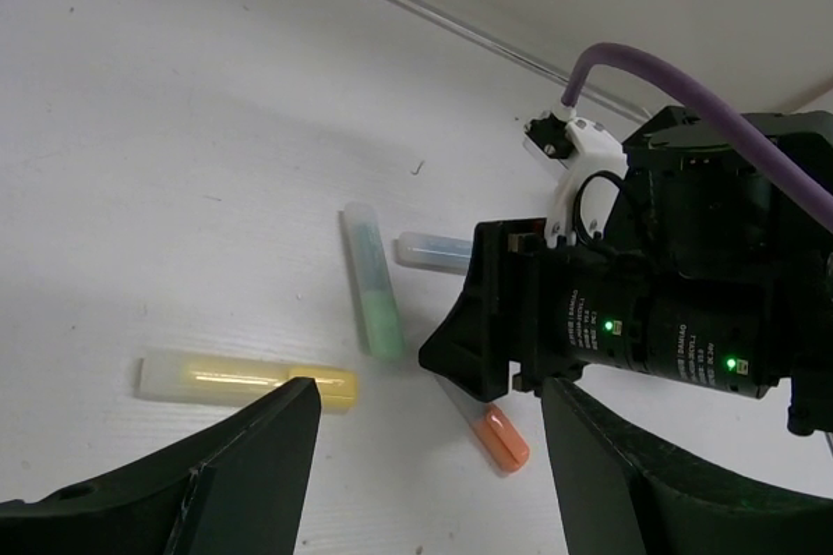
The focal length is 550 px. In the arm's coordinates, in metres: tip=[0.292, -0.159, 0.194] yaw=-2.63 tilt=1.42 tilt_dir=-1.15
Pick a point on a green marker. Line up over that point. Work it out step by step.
Green marker: pixel (360, 222)
Spot straight below the gripper: (256, 505)
Error right in the picture ≈ 0.036 m
Error up in the picture ≈ 0.195 m
Picture right, in the arm's axes = (cos(yaw), sin(yaw)) = (cos(-2.63), sin(-2.63)) = (-0.872, -0.490)
Picture up, in the arm's axes = (-sin(yaw), cos(yaw)) = (0.490, -0.872)
Move = error right × picture right + error up × picture up = 0.036 × (-0.872, -0.490) + 0.195 × (0.490, -0.872) = (0.064, -0.188) m
Target = tip + move = (0.292, -0.159) + (0.064, -0.188) = (0.356, -0.347) m
Distance to move = √(0.064² + (-0.188)²) = 0.199 m
Lined up to begin with (within 0.02 m)? 0.199 ≥ 0.02, so no
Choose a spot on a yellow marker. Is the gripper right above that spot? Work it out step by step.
Yellow marker: pixel (172, 375)
Spot straight below the gripper: (256, 505)
Error right in the picture ≈ -0.056 m
Error up in the picture ≈ 0.060 m
Picture right, in the arm's axes = (cos(yaw), sin(yaw)) = (cos(-2.63), sin(-2.63)) = (-0.872, -0.490)
Picture up, in the arm's axes = (-sin(yaw), cos(yaw)) = (0.490, -0.872)
Move = error right × picture right + error up × picture up = -0.056 × (-0.872, -0.490) + 0.060 × (0.490, -0.872) = (0.078, -0.025) m
Target = tip + move = (0.292, -0.159) + (0.078, -0.025) = (0.370, -0.184) m
Distance to move = √(0.078² + (-0.025)²) = 0.082 m
Lined up (within 0.02 m)? 0.082 ≥ 0.02, so no
